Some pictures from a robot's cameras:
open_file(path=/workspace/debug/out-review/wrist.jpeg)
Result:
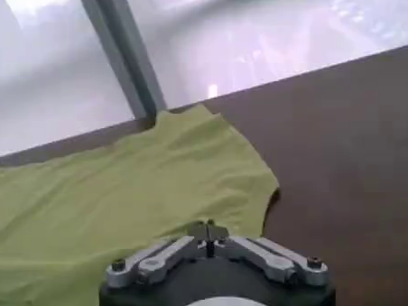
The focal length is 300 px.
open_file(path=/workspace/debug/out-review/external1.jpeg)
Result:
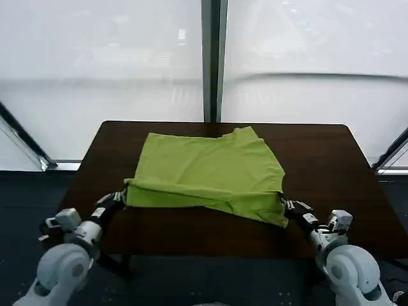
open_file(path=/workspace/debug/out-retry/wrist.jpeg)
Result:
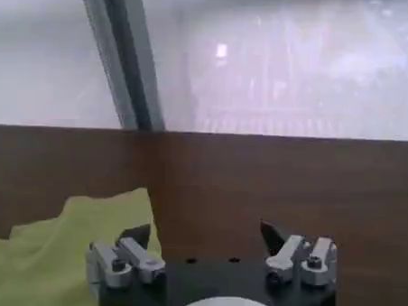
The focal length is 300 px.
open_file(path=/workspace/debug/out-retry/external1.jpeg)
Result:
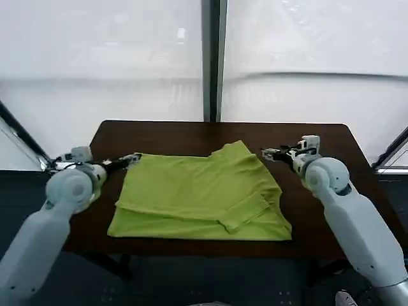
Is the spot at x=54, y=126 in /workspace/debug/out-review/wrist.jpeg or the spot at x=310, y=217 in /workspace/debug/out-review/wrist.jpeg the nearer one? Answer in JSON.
{"result": "spot at x=310, y=217 in /workspace/debug/out-review/wrist.jpeg"}
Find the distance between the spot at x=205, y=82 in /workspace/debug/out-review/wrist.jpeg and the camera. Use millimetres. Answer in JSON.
{"result_mm": 706}
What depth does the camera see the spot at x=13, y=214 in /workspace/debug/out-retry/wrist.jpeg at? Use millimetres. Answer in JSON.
{"result_mm": 329}
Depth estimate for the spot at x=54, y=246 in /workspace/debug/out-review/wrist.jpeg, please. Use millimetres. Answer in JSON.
{"result_mm": 362}
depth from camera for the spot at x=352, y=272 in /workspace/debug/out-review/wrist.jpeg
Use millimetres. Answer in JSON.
{"result_mm": 223}
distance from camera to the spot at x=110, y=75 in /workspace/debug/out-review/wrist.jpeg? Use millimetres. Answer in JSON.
{"result_mm": 706}
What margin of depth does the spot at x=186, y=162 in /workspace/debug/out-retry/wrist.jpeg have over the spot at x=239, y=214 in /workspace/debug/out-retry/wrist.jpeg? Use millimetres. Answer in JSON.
{"result_mm": 67}
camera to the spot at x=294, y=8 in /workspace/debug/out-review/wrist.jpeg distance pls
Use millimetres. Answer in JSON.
{"result_mm": 617}
